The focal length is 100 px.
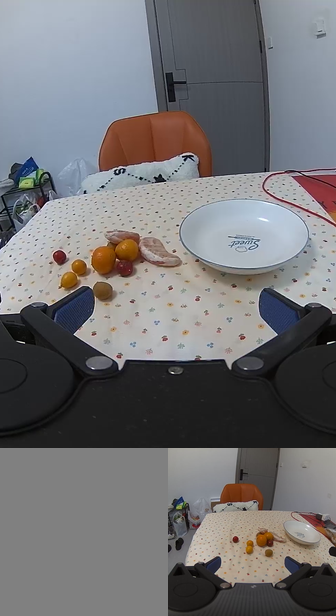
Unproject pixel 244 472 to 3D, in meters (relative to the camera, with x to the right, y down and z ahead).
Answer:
(-0.158, -1.181, 1.636)

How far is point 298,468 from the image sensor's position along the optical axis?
1.167m

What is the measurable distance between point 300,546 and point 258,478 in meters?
1.823

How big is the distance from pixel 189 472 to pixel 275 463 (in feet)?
5.873

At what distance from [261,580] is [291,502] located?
5.172 ft

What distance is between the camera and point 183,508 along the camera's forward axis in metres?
1.481

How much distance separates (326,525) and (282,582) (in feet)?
2.724

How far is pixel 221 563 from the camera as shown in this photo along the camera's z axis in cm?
27.9

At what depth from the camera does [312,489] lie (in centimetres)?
100.6

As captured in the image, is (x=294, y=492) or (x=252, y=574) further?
(x=294, y=492)

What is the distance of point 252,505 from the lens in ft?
3.243

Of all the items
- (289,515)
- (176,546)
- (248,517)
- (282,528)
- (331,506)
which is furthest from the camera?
(176,546)

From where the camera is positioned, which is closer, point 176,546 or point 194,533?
point 176,546

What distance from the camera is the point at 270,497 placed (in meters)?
2.086

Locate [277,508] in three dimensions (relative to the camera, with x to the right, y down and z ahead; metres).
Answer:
(0.541, -0.509, 2.001)

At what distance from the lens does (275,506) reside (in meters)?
2.058

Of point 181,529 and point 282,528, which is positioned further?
point 181,529

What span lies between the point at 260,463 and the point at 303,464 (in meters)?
0.916

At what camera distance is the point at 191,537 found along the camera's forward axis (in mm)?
1509

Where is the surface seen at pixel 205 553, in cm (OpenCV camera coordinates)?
(-16.6, 7.4, 30.4)

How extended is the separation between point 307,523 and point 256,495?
0.656 metres

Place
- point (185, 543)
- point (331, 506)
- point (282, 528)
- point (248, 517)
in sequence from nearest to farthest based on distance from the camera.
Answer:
point (282, 528), point (248, 517), point (331, 506), point (185, 543)

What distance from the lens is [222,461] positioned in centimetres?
140.6
